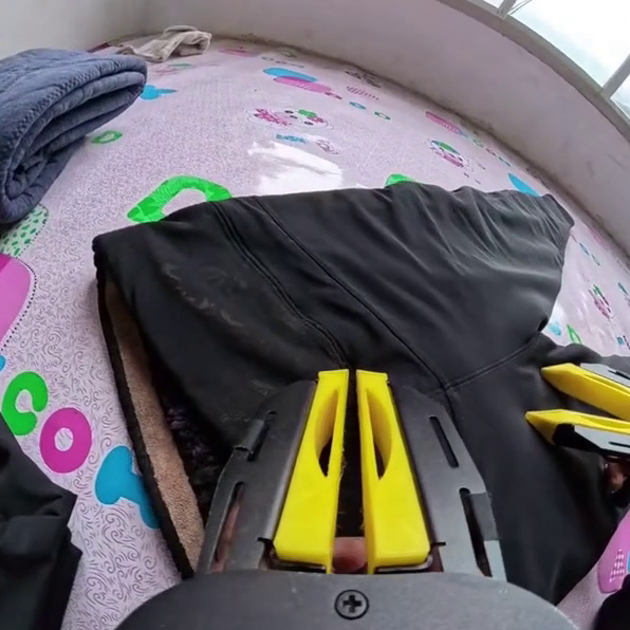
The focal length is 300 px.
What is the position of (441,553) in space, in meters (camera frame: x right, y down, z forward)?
(0.028, 0.052, 0.047)

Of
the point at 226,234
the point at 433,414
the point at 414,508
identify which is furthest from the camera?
the point at 226,234

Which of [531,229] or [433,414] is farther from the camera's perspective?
[531,229]

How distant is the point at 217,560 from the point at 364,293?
0.662ft

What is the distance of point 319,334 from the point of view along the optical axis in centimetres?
19.7

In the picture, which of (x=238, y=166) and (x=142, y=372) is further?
(x=238, y=166)

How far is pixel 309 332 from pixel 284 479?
12.8 cm

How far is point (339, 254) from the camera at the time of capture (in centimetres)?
24.8

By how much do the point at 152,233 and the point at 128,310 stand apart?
0.216 feet

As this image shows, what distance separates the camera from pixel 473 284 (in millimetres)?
278

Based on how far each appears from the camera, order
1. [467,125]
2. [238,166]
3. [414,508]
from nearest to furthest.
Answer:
[414,508] → [238,166] → [467,125]

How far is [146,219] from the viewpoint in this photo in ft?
0.844

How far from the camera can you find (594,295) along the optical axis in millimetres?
486

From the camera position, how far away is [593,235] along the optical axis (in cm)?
82.3

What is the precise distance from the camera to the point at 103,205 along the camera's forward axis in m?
0.258

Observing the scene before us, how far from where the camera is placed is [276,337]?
0.188 metres

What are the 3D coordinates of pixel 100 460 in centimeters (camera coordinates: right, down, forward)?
(-12.9, 7.6, 13.5)

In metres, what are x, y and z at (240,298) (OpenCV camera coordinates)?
(-0.050, -0.012, 0.200)

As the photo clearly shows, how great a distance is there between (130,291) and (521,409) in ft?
1.028

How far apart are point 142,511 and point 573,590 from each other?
0.384 meters

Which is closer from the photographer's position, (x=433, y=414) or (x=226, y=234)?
(x=433, y=414)

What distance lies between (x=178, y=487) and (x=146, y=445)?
0.031 m

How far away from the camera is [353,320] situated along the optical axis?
210 mm
